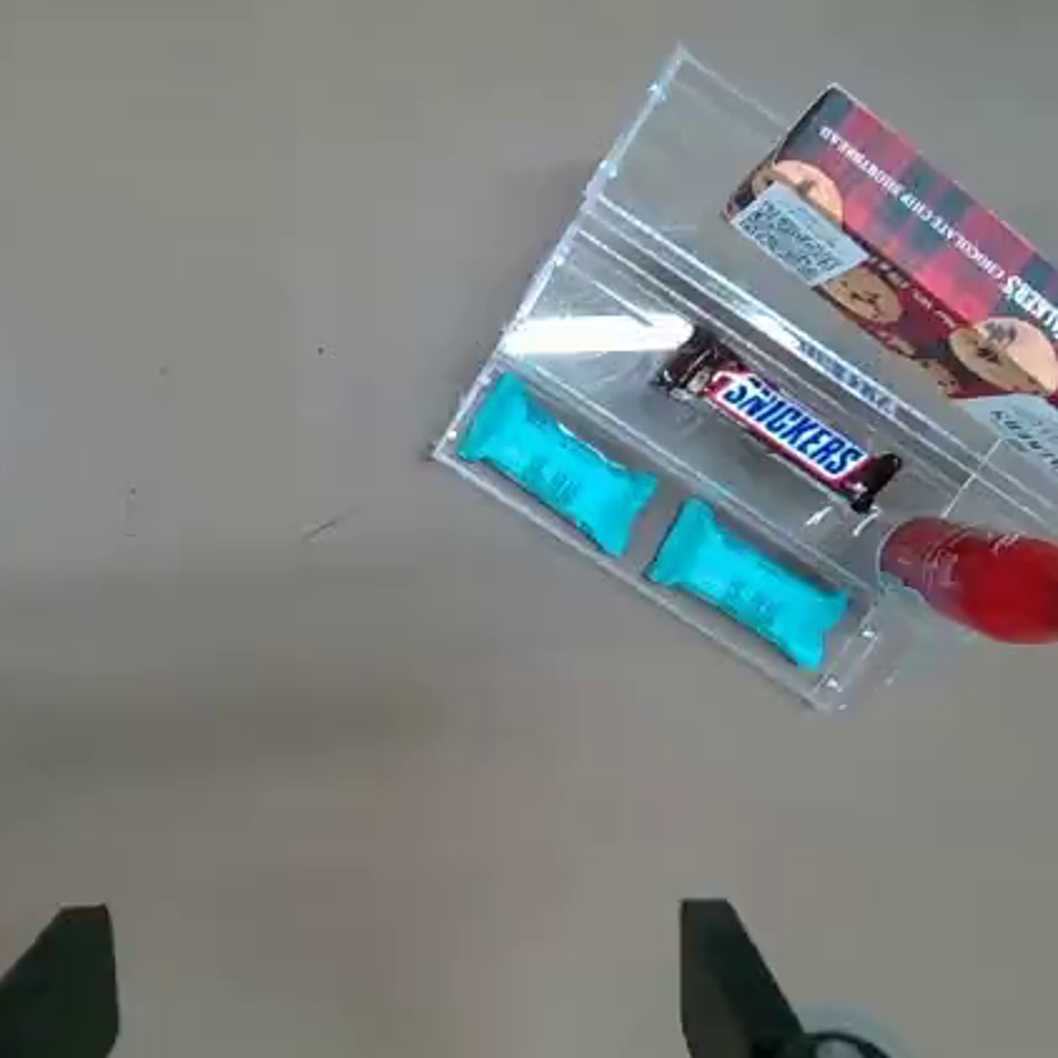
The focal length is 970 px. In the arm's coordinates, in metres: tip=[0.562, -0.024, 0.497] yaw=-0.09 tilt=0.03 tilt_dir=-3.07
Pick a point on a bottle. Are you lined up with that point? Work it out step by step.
Bottle: at (1004, 585)
Where the gripper would land: (470, 558)
Error right in the image ≈ 0.249 m
Error up in the image ≈ 0.007 m, ignoring height (the point only appears below the landing spot because of the viewpoint)
Image right, in the arm's axes = (cos(yaw), sin(yaw)) = (cos(-0.09), sin(-0.09)) = (0.996, -0.090)
Image up, in the arm's axes = (-sin(yaw), cos(yaw)) = (0.090, 0.996)
Move = error right × image right + error up × image up = 0.249 × (0.996, -0.090) + 0.007 × (0.090, 0.996) = (0.249, -0.015) m
Goal = tip + move = (0.562, -0.024) + (0.249, -0.015) = (0.811, -0.039) m
Distance to move = √(0.249² + (-0.015)²) = 0.249 m
Lined up (within 0.02 m)? 0.249 ≥ 0.02, so no
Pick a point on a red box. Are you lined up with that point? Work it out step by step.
Red box: at (848, 209)
Where the gripper would land: (470, 558)
Error right in the image ≈ 0.162 m
Error up in the image ≈ 0.168 m
Image right, in the arm's axes = (cos(yaw), sin(yaw)) = (cos(-0.09), sin(-0.09)) = (0.996, -0.090)
Image up, in the arm's axes = (-sin(yaw), cos(yaw)) = (0.090, 0.996)
Move = error right × image right + error up × image up = 0.162 × (0.996, -0.090) + 0.168 × (0.090, 0.996) = (0.176, 0.153) m
Goal = tip + move = (0.562, -0.024) + (0.176, 0.153) = (0.738, 0.129) m
Distance to move = √(0.176² + 0.153²) = 0.233 m
Lined up (within 0.02 m)? 0.233 ≥ 0.02, so no
